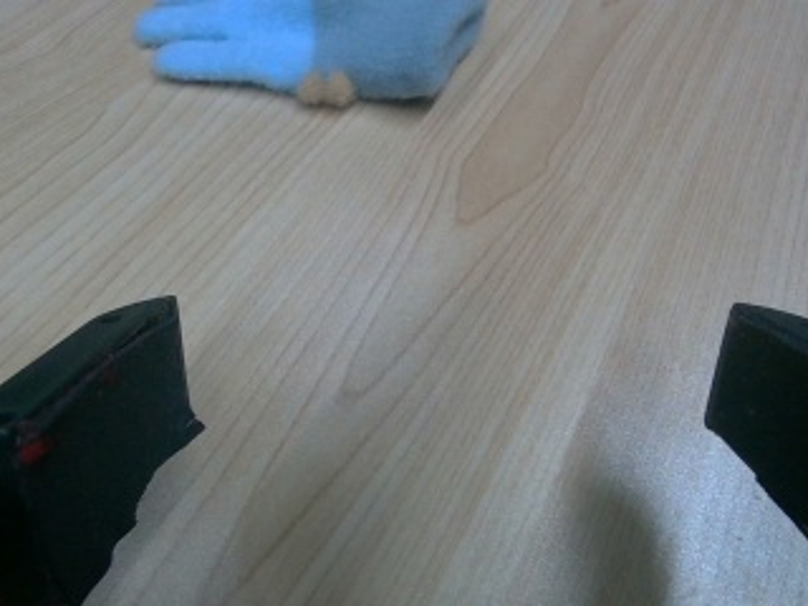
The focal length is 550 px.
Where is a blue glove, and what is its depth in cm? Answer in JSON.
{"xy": [334, 51], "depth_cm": 17.9}
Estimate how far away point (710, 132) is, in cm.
16.9
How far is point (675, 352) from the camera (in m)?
0.127
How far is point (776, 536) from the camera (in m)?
0.104
